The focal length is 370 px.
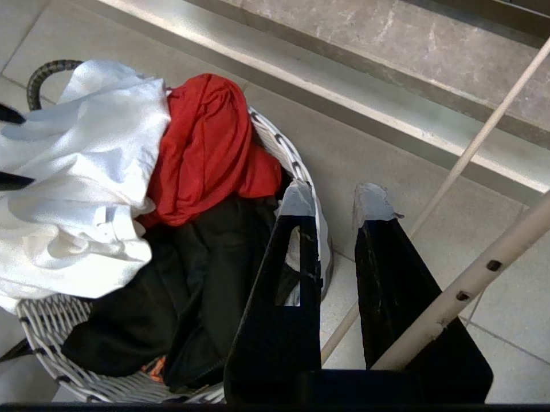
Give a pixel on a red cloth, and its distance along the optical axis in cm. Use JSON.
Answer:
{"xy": [209, 148], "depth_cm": 38.8}

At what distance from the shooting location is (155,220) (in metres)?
0.407

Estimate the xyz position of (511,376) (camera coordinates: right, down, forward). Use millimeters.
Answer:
(401, 290, 593)

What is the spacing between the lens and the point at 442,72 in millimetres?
432

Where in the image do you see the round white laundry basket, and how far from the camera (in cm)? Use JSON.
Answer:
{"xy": [48, 326], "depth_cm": 45.0}

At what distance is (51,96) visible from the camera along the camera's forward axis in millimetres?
920

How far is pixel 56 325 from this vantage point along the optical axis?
0.458 m

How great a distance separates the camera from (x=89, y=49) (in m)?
0.917

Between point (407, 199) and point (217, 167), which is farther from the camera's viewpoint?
point (407, 199)

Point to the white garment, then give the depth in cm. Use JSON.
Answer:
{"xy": [60, 171], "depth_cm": 35.8}

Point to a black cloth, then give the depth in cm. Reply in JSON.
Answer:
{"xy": [191, 274], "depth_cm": 41.6}

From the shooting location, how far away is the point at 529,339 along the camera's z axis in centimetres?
59.4

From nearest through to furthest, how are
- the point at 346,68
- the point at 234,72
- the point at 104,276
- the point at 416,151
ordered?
the point at 104,276 < the point at 346,68 < the point at 416,151 < the point at 234,72

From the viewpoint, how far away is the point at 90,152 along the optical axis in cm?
36.0

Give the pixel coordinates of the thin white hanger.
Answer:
[535,218]

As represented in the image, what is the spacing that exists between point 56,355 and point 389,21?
0.556 metres

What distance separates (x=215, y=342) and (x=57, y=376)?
179mm

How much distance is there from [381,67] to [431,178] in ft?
0.979

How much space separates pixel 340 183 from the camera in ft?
2.371

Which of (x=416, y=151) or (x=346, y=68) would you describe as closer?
(x=346, y=68)

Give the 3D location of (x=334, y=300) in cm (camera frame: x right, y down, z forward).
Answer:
(11.4, 17.7, 69.0)

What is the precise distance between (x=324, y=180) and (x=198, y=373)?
1.475 ft
